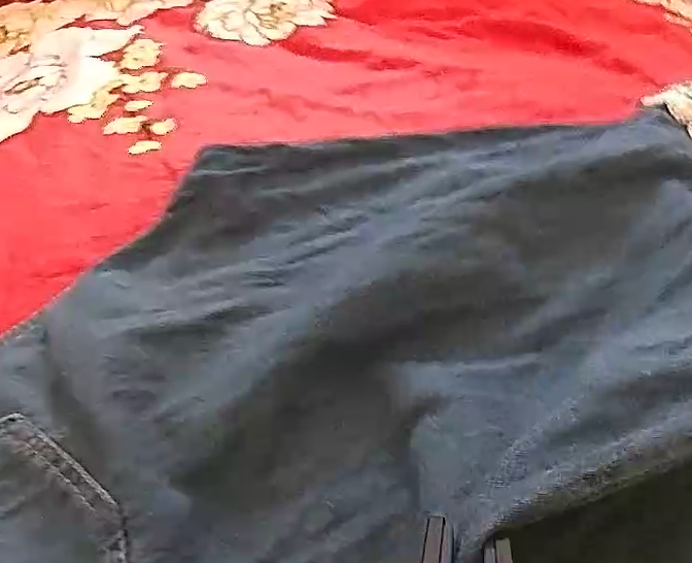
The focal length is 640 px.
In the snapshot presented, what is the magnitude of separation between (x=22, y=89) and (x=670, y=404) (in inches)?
16.90

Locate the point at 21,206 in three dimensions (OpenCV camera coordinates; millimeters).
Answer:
(-161, -42, 284)

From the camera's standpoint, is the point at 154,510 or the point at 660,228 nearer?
the point at 154,510

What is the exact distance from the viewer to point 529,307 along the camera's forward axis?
0.640 ft

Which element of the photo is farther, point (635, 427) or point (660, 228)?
point (660, 228)

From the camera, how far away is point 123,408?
6.72 inches

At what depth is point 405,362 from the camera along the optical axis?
182 mm

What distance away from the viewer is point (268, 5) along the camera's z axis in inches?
17.79

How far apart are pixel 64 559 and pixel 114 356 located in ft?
0.203

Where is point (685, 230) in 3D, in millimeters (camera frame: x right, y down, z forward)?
(128, -23, 219)

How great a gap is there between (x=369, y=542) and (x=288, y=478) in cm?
2.8

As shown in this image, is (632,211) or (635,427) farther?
(632,211)

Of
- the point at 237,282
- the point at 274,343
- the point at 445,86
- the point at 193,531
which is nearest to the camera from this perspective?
the point at 193,531

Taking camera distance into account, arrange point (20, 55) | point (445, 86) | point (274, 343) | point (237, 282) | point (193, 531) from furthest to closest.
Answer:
1. point (20, 55)
2. point (445, 86)
3. point (237, 282)
4. point (274, 343)
5. point (193, 531)

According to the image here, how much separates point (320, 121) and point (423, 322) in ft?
0.550

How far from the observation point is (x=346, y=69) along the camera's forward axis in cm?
37.2

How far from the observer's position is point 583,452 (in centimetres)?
14.3

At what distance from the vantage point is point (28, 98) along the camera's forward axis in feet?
1.231

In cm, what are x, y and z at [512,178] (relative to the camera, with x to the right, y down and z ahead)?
(6.0, -3.9, 22.9)

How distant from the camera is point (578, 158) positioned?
0.241 m

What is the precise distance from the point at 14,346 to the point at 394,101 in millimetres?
230

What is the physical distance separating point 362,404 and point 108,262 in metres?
0.111

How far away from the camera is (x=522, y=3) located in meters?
0.458
